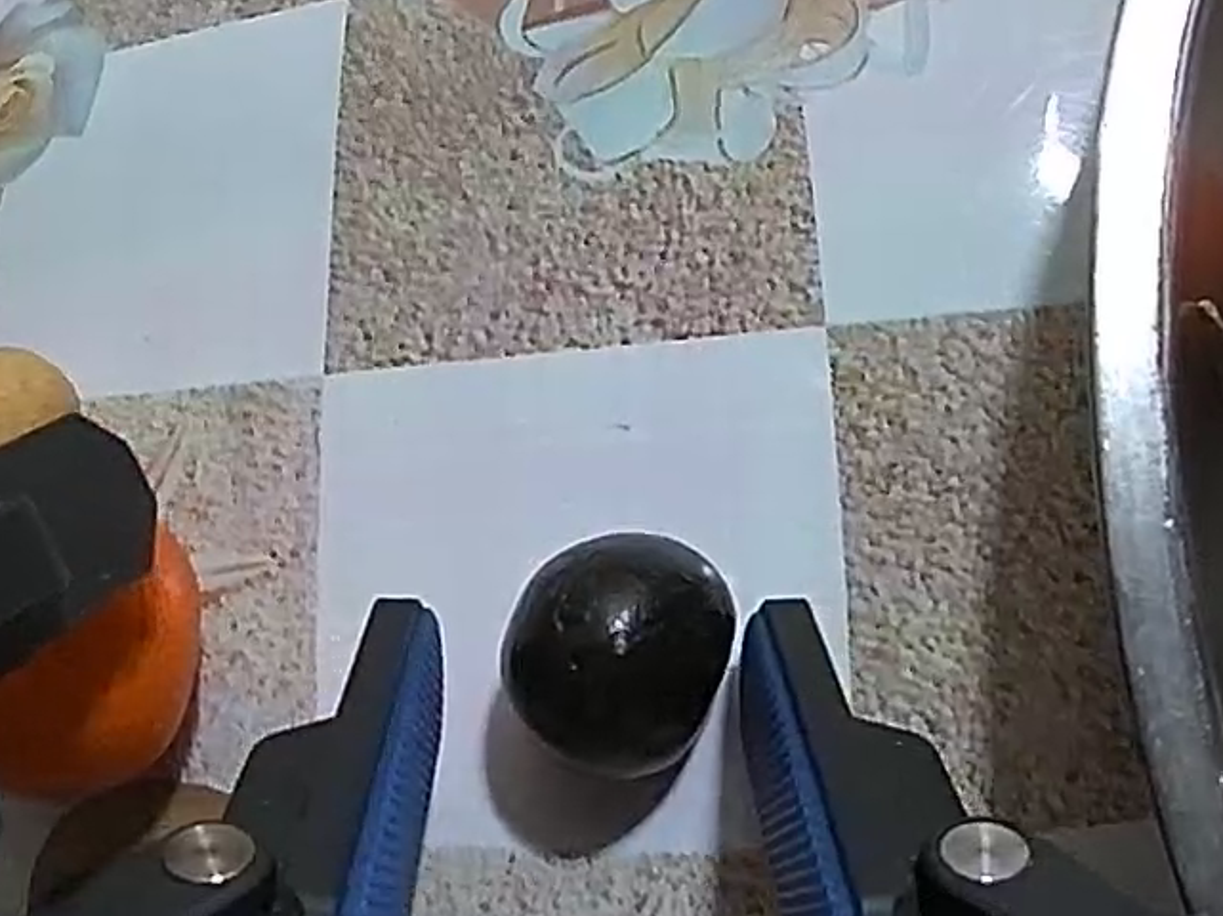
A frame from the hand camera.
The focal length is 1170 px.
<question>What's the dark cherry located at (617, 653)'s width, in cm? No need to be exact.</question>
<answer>I'd say 2 cm.</answer>
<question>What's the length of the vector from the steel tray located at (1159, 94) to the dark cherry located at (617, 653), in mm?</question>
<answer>It comes to 78 mm.</answer>
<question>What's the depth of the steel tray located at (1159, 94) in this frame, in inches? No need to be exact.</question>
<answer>I'd estimate 4 in.</answer>
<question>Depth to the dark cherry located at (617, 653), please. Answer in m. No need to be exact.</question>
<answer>Maybe 0.11 m.</answer>
